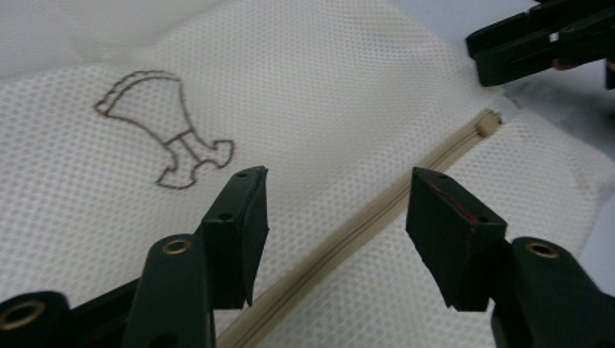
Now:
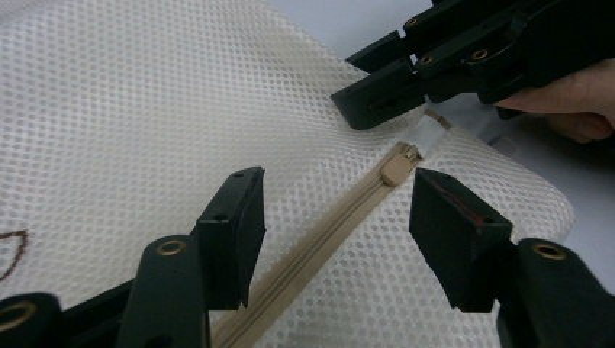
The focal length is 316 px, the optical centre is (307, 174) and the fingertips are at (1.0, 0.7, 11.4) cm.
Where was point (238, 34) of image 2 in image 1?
[355, 21]
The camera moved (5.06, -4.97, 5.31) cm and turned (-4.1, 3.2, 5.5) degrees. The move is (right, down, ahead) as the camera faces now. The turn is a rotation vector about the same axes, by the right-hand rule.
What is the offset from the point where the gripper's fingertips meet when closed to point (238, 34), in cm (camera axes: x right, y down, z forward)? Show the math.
Same point in image 1: (355, 21)
Lens distortion: small
Corrected for the turn = (355, 21) rotated by (4.1, -3.2, -5.5) degrees = (322, -10)
Shift in x = 322 − 238 = 84 px
Pixels from centre = 322 − 307 = 15 px
Depth = (focal length × move right − pixels from centre × move ahead) / shift = (316 × 5.06 − 15 × 5.31) / 84 = (1598.96 − 79.65) / 84 = 1519.31 / 84 = 18.1 cm
Right of the camera = (x − centre x) × depth / focal length = (238 − 307) × 18.1 / 316 = -4.0 cm
Down from the camera = (y − centre y) × depth / focal length = (34 − 174) × 18.1 / 316 = -8.0 cm
Offset = (right, down, depth) − fingertips = (-4.0, -8.0, 18.1) − (1.0, 0.7, 11.4) = (-5.0, -8.7, 6.7) cm
Would the fingertips close on that exact spot? no
